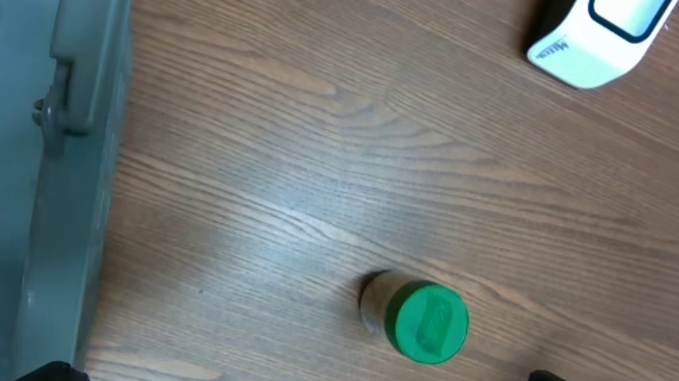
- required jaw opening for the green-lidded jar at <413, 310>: 5.9 cm.
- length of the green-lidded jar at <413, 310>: 9.8 cm.
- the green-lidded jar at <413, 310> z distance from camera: 36.0 cm.
